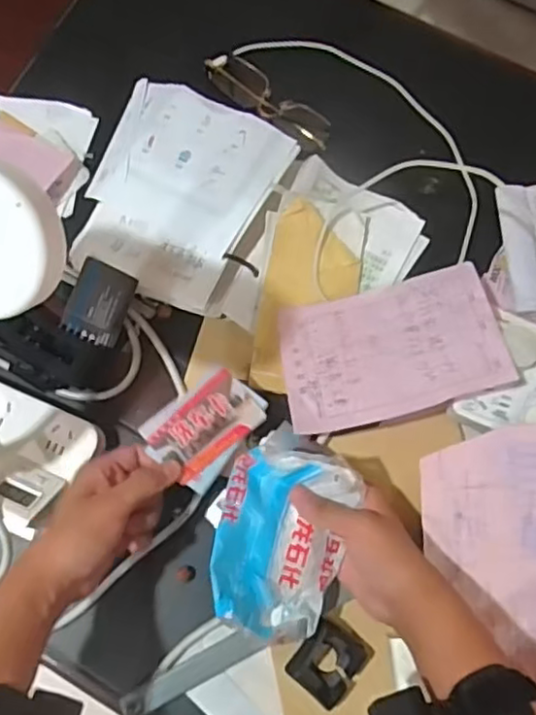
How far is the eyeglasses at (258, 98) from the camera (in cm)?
63.1
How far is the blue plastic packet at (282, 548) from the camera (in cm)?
46.4
